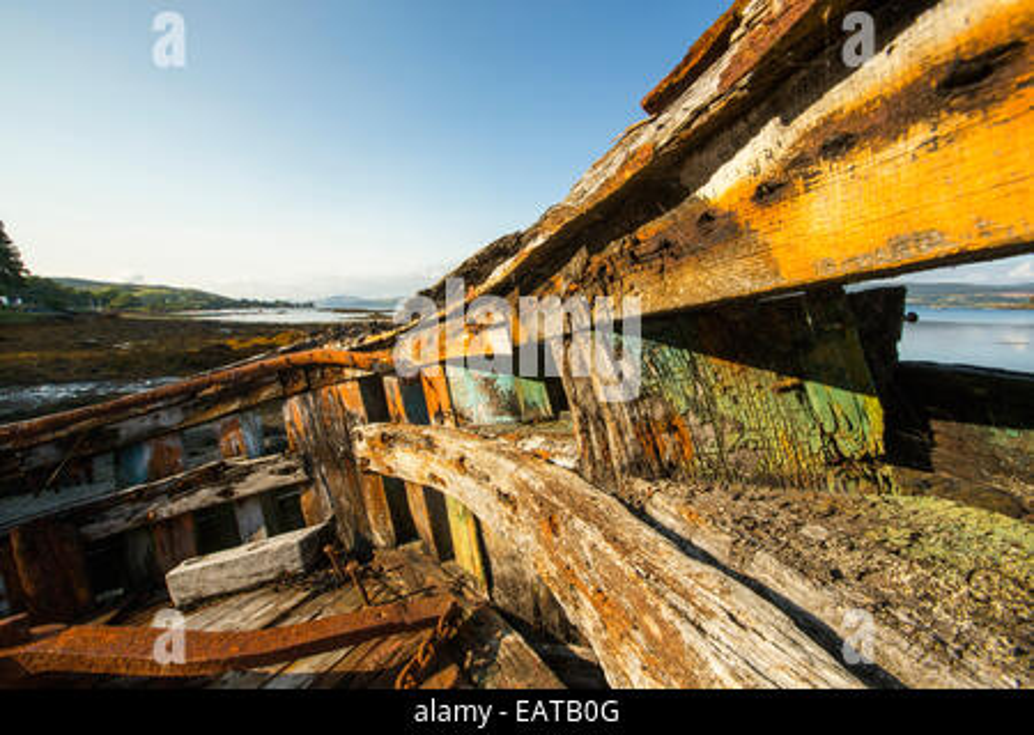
<question>Judging by the image, how wide do you think the pale bleached wood located at (189, 492) is? Tell me briefly.</question>
<answer>Close to 18.6 centimetres.</answer>
<question>Tell which is farther away: the dark stained wood located at (736, 400) or the pale bleached wood located at (189, 492). Tell me briefly.</question>
<answer>Farther: the pale bleached wood</answer>
<question>What is the true 3D distance from the dark stained wood located at (736, 400) to the weathered wood plank located at (610, 568)? Tell me briefly.</question>
<answer>~53.0 centimetres</answer>
<question>Determine whether the weathered wood plank located at (610, 568) is wider than 10 centimetres.</question>
<answer>Yes.</answer>
<question>distance from camera to the weathered wood plank located at (610, 568)? Tell me briefly.</question>
<answer>About 98.5 centimetres from the camera.</answer>
